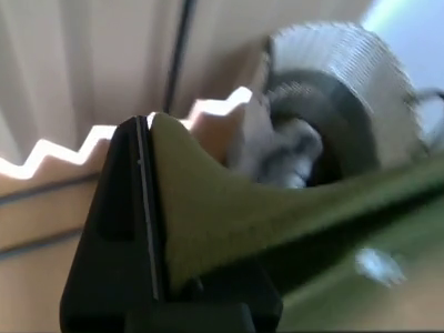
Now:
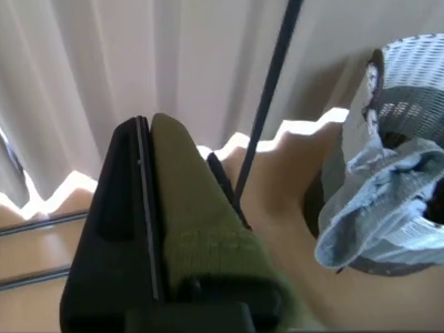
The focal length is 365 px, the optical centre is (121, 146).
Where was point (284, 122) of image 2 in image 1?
[198, 102]
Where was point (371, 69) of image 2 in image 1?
[265, 55]
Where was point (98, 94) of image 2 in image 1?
[8, 77]
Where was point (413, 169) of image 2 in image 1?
[294, 150]
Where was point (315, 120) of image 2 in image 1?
[225, 99]
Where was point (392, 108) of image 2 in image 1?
[288, 90]
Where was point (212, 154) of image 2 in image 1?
hidden
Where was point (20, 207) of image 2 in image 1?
out of view
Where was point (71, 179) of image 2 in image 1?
out of view
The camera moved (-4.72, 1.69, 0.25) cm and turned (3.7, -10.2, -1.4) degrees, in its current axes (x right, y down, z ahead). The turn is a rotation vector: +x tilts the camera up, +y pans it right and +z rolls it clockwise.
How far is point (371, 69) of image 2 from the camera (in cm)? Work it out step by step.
In image 1: (265, 55)
Lens distortion: small
With the camera's turn undone = (265, 55) rotated by (-3.7, 10.2, 1.4) degrees = (346, 77)
Parallax in x = 346 - 371 = -25 px
Pixels from centre = 346 - 121 = 225 px
Depth = (focal length × move right - pixels from centre × move ahead) / parallax = (365 × (-4.72) - 225 × 0.25) / (-25) = (-1722.8 - 56.25) / (-25) = -1779.05 / (-25) = 71.2 cm
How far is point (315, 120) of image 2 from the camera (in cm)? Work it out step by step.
In image 1: (225, 99)
Lens distortion: small
With the camera's turn undone = (225, 99) rotated by (-3.7, 10.2, 1.4) degrees = (300, 124)
Parallax in x = 300 - 315 = -15 px
Pixels from centre = 300 - 121 = 179 px
Depth = (focal length × move right - pixels from centre × move ahead) / parallax = (365 × (-4.72) - 179 × 0.25) / (-15) = (-1722.8 - 44.75) / (-15) = -1767.55 / (-15) = 117.8 cm
